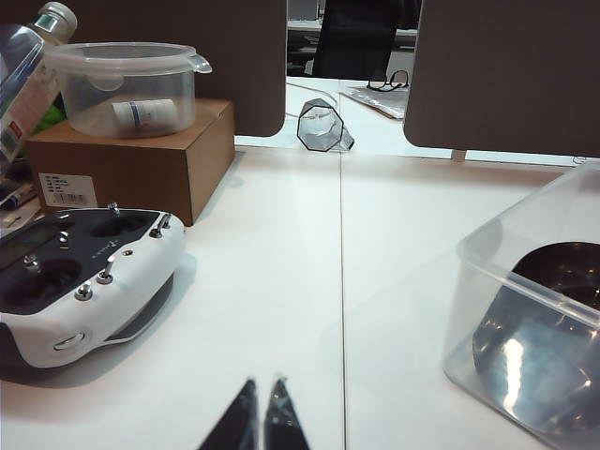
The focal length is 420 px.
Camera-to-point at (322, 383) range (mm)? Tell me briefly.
About 305 millimetres.

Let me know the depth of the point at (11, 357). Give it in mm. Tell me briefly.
About 275 millimetres from the camera.

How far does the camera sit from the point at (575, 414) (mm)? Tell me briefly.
The depth is 252 millimetres.

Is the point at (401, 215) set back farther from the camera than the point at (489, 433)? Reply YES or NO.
YES

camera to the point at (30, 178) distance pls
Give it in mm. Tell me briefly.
Somewhere near 540 millimetres.

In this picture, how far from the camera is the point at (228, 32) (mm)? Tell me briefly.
661 millimetres from the camera.

